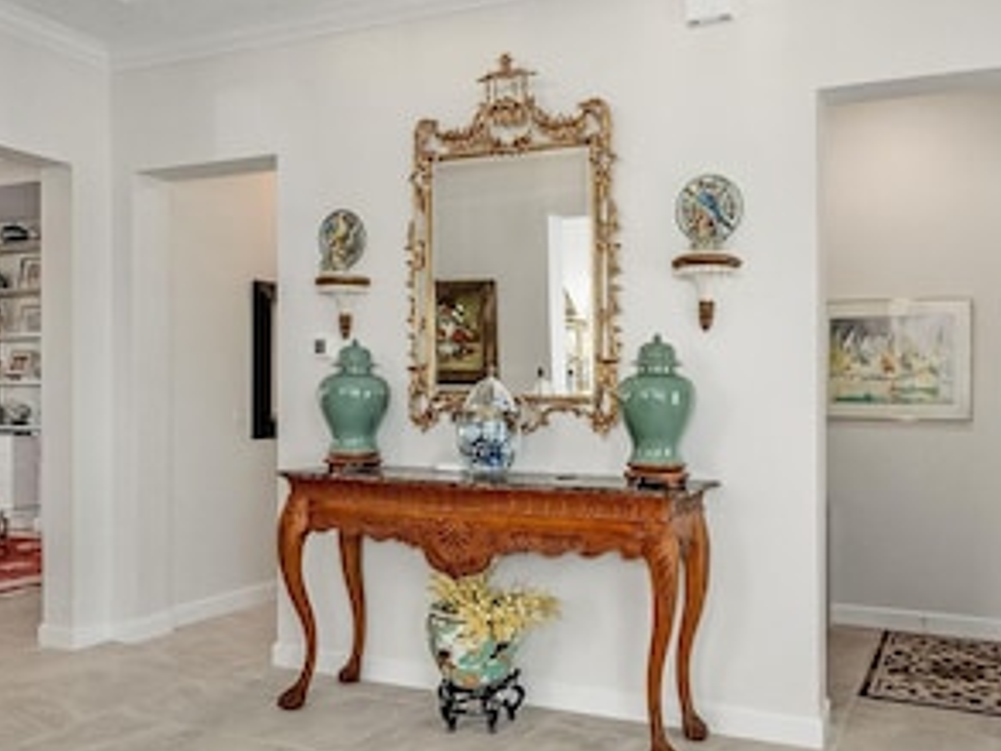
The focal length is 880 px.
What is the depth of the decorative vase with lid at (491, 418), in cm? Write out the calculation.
Endpoints: (492, 373), (492, 475)
Real span ≈ 40.0 cm
Span in the image = 475 - 373 = 102 px
Depth = focal length · real span / span in the image = 880 · 40.0 / 102 = 345.1 cm
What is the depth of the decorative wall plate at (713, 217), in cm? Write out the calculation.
Endpoints: (710, 172), (710, 252)
Real span ≈ 29.3 cm
Span in the image = 252 - 172 = 80 px
Depth = focal length · real span / span in the image = 880 · 29.3 / 80 = 322.3 cm
